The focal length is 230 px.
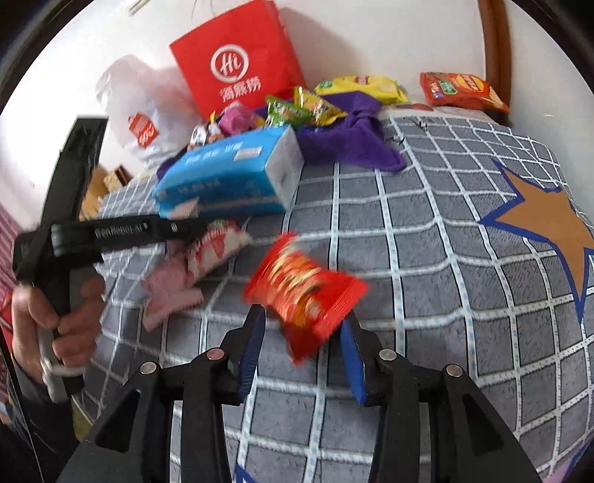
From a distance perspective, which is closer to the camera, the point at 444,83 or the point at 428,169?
the point at 428,169

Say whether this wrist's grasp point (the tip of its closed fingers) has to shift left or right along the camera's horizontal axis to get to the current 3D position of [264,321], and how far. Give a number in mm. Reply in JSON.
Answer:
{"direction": "left", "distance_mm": 20}

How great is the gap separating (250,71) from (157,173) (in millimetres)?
261

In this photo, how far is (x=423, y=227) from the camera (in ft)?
0.511

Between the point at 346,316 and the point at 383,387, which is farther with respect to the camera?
the point at 346,316

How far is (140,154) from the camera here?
46.5 centimetres

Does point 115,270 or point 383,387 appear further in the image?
point 115,270

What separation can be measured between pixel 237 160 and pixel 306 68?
40.8 centimetres

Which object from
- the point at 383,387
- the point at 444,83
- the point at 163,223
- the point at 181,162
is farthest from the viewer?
the point at 444,83

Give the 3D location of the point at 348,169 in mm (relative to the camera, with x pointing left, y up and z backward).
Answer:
(-49, 88, -227)

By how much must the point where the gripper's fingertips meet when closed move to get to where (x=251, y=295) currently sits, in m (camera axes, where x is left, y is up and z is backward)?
(0.033, 0.009, -0.014)

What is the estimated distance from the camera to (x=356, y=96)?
322mm

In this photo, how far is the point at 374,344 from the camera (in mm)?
83

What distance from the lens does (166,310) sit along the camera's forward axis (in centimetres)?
14.6

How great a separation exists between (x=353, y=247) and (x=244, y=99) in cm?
41.4

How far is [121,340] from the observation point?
0.535 ft

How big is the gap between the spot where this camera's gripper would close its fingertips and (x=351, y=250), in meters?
0.061

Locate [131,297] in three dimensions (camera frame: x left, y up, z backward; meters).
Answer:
(0.181, -0.047, -0.192)

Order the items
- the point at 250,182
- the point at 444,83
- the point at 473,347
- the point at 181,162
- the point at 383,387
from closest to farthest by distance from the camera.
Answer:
the point at 383,387 → the point at 473,347 → the point at 250,182 → the point at 181,162 → the point at 444,83

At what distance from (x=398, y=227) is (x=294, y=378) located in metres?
0.128

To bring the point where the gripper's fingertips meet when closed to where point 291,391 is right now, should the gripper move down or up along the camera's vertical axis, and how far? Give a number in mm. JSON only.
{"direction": "down", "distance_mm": 42}

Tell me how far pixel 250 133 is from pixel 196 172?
0.230ft

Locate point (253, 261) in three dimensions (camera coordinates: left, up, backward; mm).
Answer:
(39, -7, -181)

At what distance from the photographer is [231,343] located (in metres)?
0.084

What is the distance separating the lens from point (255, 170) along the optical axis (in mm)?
170

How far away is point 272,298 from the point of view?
12.9 cm

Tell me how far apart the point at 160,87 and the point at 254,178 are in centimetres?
46.8
